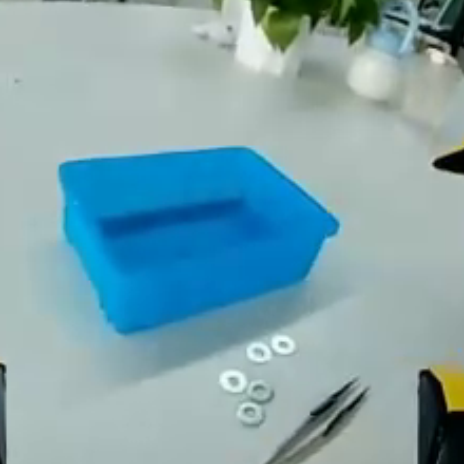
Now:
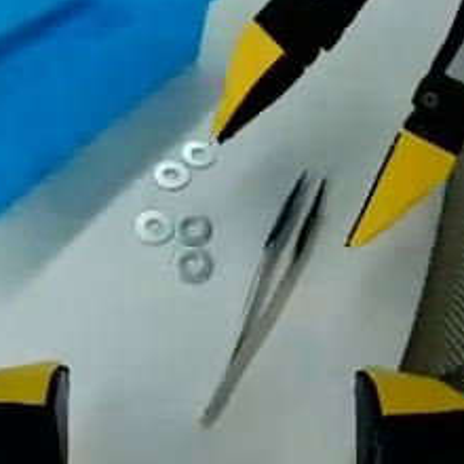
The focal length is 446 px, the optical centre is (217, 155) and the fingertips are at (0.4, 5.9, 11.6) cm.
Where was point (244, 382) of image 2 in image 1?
out of view
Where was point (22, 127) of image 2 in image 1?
[171, 285]
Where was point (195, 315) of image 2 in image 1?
[238, 445]
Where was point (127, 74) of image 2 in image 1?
[252, 274]
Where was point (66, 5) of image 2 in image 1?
[223, 202]
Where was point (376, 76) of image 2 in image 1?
[438, 323]
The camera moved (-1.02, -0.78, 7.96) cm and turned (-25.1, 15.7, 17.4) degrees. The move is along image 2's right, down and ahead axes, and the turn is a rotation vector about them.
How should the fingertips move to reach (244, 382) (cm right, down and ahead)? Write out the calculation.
Same point in image 1: out of view, so can't triangulate
Depth ~ 14.8 cm
Right of the camera ~ 1.0 cm
Down from the camera ~ 8.3 cm
From the fingertips = (right, down, depth) - fingertips = (1.0, 8.3, 14.8) - (0.4, 5.9, 11.6) = (0.6, 2.4, 3.2) cm
Would closing now pinch that exact spot? no
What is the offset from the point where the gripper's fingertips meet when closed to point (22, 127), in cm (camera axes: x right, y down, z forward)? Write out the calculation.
Same point in image 1: (171, 285)
Lens distortion: too large to triangulate
Depth ~ 16.1 cm
Right of the camera ~ -7.6 cm
Down from the camera ~ -1.1 cm
From the fingertips = (right, down, depth) - fingertips = (-7.6, -1.1, 16.1) - (0.4, 5.9, 11.6) = (-8.0, -7.0, 4.5) cm
Would closing now pinch that exact spot? no
